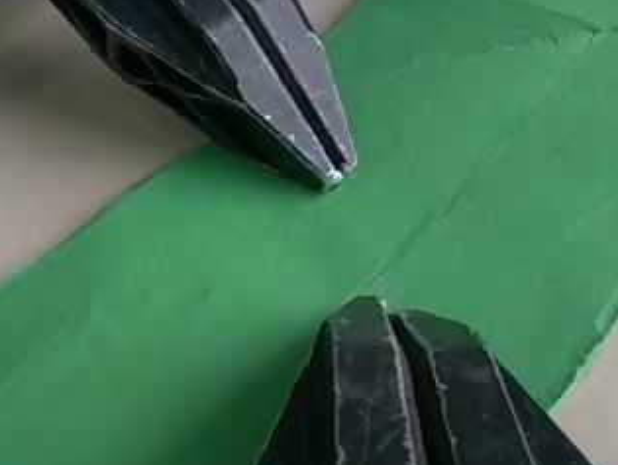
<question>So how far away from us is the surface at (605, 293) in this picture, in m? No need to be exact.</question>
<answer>About 0.10 m.</answer>
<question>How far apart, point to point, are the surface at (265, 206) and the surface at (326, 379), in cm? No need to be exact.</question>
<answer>About 5 cm.</answer>
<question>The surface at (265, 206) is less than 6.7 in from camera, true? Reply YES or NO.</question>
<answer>YES.</answer>
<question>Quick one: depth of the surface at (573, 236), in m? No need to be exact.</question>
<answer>About 0.11 m.</answer>
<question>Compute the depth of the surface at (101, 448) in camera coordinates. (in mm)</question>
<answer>About 98 mm.</answer>
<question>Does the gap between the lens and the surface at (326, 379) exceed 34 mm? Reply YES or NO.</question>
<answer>YES.</answer>
